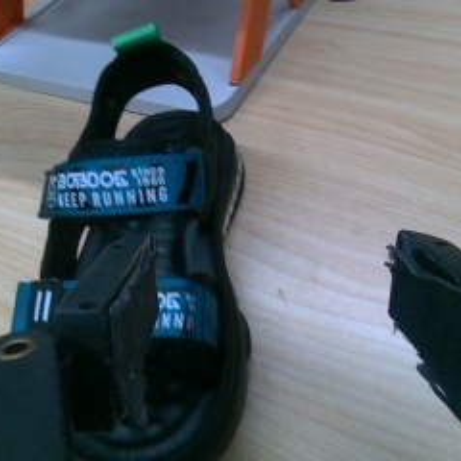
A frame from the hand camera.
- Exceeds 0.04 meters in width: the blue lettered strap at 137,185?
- no
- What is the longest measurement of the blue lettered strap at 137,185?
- 58 millimeters
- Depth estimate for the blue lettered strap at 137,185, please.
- 137 millimeters
